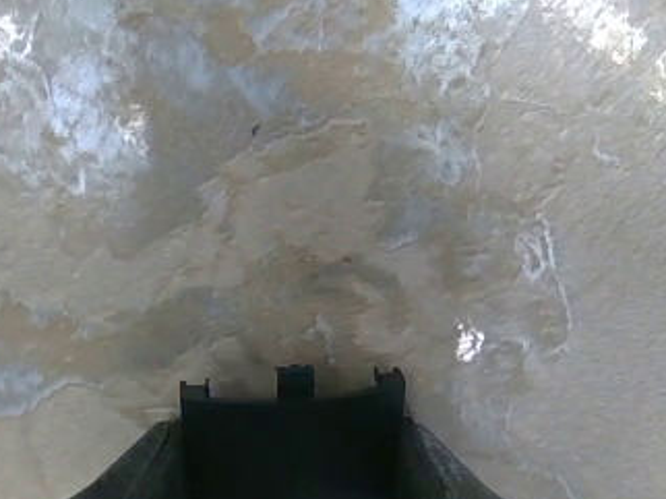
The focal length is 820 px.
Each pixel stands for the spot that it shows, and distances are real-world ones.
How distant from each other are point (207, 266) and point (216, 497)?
39mm

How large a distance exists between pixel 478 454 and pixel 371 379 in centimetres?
2.6

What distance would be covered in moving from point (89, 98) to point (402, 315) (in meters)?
0.06

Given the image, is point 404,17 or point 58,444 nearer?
point 404,17

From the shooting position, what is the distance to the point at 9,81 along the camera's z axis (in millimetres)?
125

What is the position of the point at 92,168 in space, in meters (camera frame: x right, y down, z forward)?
(-0.038, -0.013, 0.130)

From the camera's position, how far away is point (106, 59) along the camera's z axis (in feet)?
0.41

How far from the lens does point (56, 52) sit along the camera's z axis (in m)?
0.12

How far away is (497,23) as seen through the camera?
0.409 feet

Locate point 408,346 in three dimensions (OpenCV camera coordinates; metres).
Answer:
(0.013, 0.017, 0.142)

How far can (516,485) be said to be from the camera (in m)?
0.15

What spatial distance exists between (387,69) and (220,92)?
0.084 feet

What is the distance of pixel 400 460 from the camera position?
131 millimetres

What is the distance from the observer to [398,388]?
5.37 inches

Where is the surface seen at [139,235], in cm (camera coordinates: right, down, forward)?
(-3.2, -0.2, 13.4)

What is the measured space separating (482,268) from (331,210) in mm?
27

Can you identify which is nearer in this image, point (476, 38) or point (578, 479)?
point (476, 38)

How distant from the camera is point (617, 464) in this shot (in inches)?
5.96

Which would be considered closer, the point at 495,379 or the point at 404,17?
the point at 404,17

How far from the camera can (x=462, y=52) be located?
0.413 ft

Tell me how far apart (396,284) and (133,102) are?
0.05 m
